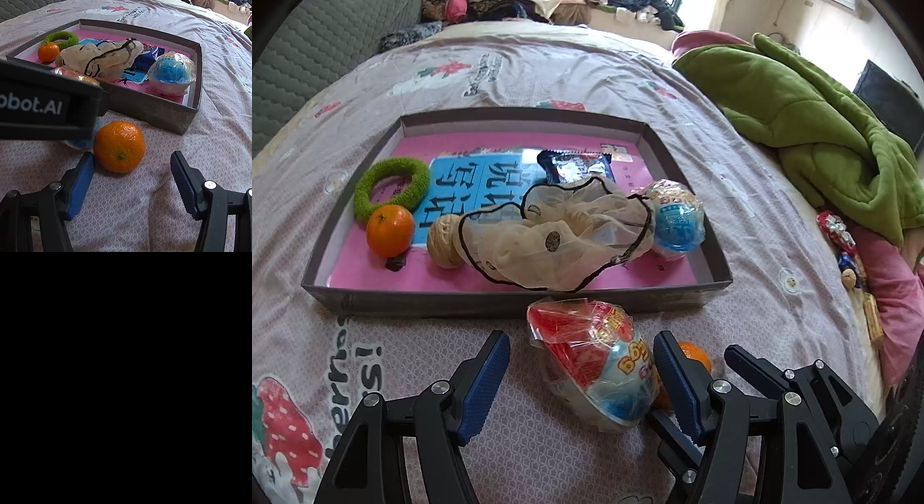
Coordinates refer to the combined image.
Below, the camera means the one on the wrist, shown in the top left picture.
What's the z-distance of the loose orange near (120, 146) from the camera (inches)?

about 4.2 in

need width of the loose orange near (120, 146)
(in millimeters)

about 38 mm

